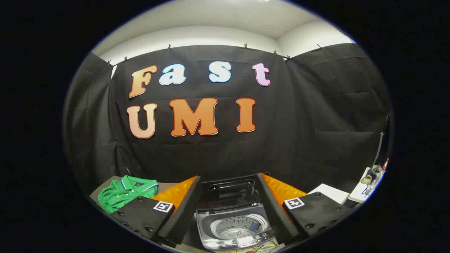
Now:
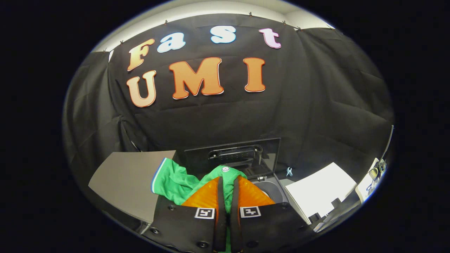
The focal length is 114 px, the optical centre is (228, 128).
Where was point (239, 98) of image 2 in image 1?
[232, 138]
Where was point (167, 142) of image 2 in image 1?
[162, 173]
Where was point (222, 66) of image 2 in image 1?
[218, 107]
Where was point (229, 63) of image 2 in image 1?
[224, 104]
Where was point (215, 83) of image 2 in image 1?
[211, 124]
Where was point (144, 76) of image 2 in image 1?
[145, 107]
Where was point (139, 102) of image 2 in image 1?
[137, 133]
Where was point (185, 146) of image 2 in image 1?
[180, 179]
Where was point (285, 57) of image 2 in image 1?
[274, 93]
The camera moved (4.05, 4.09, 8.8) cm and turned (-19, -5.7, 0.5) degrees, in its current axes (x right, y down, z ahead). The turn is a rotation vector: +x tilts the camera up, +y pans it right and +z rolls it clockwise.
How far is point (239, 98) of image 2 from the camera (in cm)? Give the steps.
Same point in image 1: (232, 138)
Lens distortion: too large to triangulate
Estimated depth ≈ 83.9 cm
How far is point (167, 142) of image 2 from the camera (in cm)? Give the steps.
Same point in image 1: (162, 173)
Lens distortion: too large to triangulate
Estimated depth ≈ 92.7 cm
